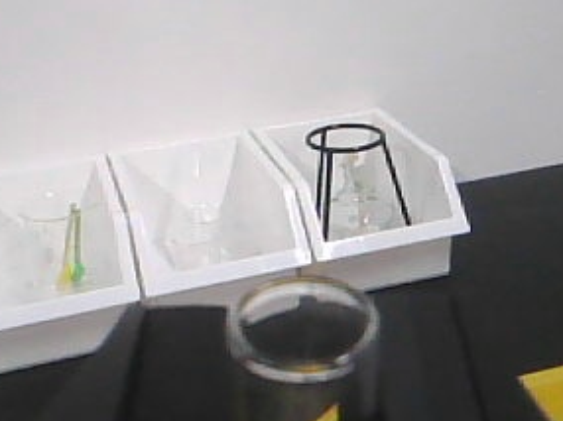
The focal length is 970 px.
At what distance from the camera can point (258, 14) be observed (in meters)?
1.043

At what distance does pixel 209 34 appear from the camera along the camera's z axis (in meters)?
1.037

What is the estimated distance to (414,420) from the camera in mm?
91

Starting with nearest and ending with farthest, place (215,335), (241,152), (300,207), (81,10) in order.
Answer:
1. (215,335)
2. (300,207)
3. (81,10)
4. (241,152)

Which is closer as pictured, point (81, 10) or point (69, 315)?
point (69, 315)

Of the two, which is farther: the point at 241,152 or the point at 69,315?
the point at 241,152

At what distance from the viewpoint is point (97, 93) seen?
1.027m

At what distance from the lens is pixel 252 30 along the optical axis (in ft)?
3.439

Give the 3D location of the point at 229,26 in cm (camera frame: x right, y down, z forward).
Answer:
(-5.7, -19.9, 103.9)

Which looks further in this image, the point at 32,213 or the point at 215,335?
the point at 32,213

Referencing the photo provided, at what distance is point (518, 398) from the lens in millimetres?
96

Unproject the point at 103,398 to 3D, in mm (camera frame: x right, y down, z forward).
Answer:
(-17, 18, 96)

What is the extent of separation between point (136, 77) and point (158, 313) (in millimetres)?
944

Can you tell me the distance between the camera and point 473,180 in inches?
47.06

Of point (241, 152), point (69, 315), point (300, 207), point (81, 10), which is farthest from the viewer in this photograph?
point (241, 152)

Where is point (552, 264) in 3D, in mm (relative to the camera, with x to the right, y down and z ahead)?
(270, 54, 976)

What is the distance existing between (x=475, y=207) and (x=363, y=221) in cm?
16.7

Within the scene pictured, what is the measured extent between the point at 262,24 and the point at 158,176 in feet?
0.663

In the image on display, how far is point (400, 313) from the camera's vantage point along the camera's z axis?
0.106 metres

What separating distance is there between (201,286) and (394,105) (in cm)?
37.6

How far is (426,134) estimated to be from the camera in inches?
45.53

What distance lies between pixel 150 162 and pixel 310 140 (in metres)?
0.188

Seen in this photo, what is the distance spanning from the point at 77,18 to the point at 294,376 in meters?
0.942
